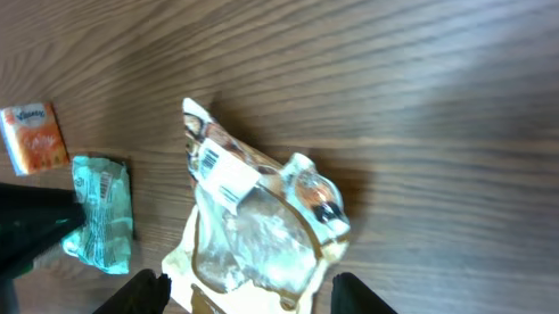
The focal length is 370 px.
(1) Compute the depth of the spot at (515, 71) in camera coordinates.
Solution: About 19.2 centimeters.
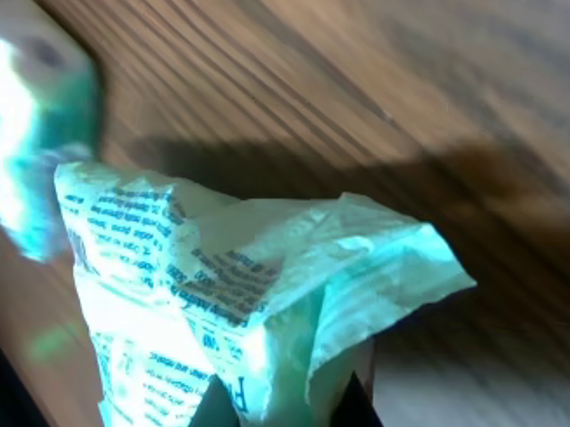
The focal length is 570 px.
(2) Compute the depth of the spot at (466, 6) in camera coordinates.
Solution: About 8.2 centimeters.
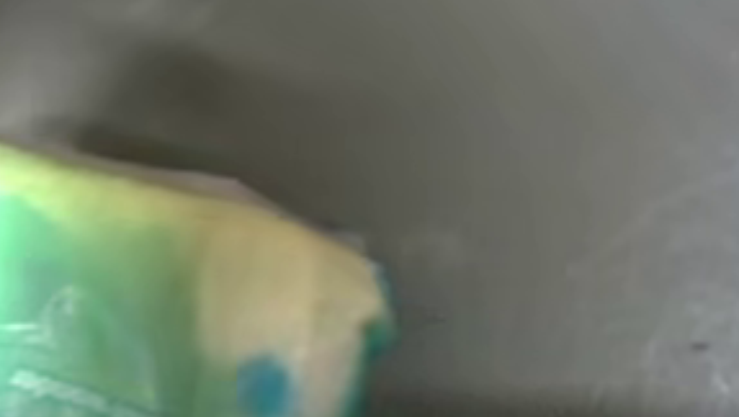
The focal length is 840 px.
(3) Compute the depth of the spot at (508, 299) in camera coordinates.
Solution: About 10.7 centimeters.
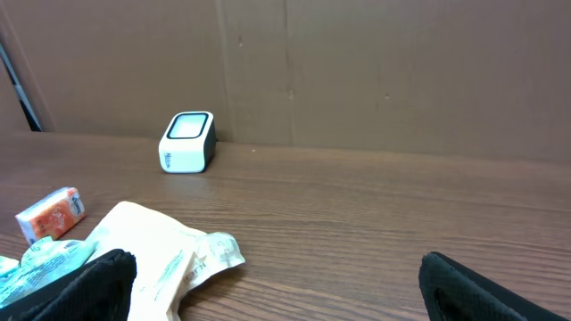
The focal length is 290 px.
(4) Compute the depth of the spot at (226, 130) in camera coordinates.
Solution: About 70.1 centimeters.
